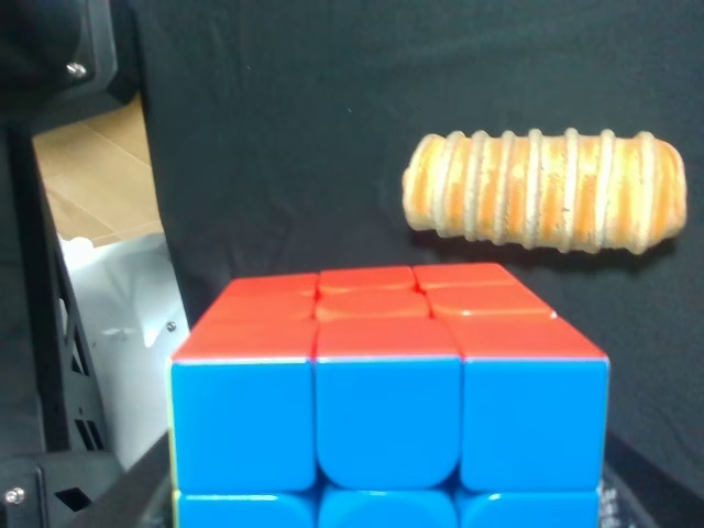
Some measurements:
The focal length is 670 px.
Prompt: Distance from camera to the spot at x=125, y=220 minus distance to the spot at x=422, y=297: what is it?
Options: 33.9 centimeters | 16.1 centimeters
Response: 33.9 centimeters

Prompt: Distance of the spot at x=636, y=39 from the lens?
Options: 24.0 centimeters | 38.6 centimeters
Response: 38.6 centimeters

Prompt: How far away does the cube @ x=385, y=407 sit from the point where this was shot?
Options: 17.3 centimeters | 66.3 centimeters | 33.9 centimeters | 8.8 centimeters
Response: 8.8 centimeters

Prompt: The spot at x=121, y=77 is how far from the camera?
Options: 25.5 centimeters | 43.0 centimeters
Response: 43.0 centimeters

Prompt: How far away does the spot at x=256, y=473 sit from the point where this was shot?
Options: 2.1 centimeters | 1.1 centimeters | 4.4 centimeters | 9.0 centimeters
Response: 9.0 centimeters

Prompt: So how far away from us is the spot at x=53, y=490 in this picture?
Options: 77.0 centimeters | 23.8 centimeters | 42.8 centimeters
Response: 42.8 centimeters

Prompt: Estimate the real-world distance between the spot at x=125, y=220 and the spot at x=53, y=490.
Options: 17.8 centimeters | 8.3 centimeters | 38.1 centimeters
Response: 17.8 centimeters

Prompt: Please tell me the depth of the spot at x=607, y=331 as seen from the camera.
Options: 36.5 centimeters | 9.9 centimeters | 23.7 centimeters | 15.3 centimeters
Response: 36.5 centimeters

